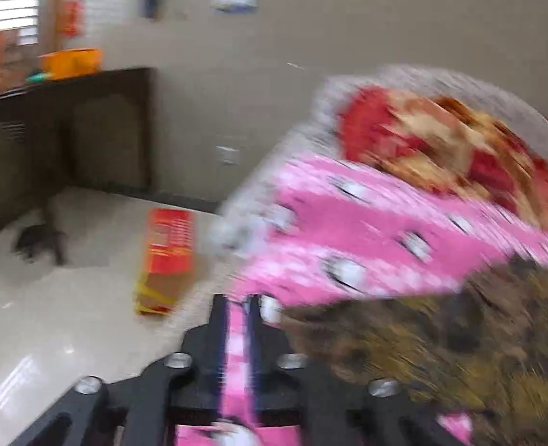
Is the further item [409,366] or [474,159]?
[474,159]

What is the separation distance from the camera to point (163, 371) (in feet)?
0.227

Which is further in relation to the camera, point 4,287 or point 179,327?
point 4,287

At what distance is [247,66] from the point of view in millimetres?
1264

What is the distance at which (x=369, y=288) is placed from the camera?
0.318 meters

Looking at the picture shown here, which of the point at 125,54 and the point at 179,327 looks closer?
the point at 179,327

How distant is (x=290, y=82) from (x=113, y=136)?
3.631 ft

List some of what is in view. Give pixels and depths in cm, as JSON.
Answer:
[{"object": "red box", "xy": [168, 256], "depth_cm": 99.0}, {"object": "sleeve cloth", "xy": [455, 347], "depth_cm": 24.7}]

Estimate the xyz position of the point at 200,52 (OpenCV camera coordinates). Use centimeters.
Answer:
(-35.0, -86.9, 127.6)

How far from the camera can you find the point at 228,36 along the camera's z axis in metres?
1.206

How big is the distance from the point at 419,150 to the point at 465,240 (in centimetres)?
35.6

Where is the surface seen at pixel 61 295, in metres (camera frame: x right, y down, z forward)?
(-0.839, 0.290, 0.919)

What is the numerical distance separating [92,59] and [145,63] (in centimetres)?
39.7

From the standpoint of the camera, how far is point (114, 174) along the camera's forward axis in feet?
5.549

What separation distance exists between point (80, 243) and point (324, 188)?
4.316 ft

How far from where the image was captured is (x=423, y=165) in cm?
55.8

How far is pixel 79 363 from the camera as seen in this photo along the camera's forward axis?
2.332ft

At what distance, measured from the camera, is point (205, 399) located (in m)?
0.065
